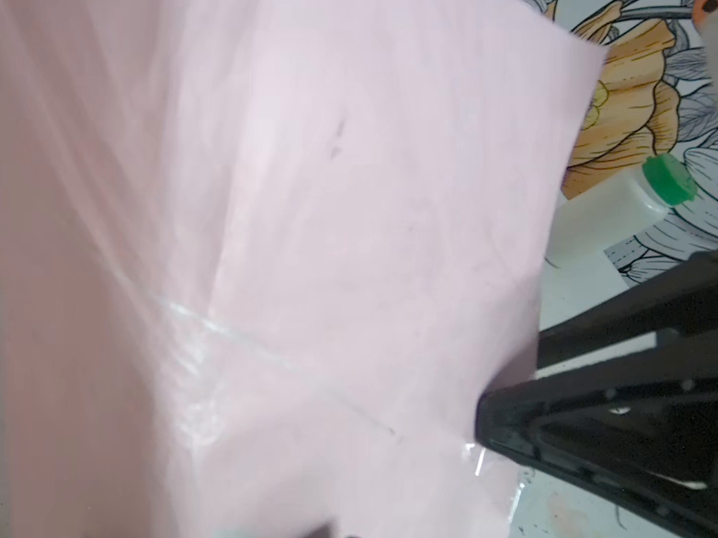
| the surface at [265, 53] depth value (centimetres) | 7 |
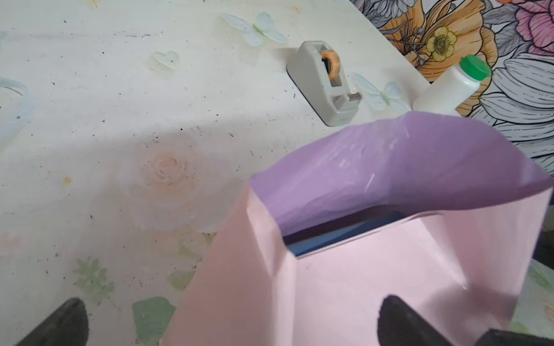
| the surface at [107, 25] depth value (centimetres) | 35 |
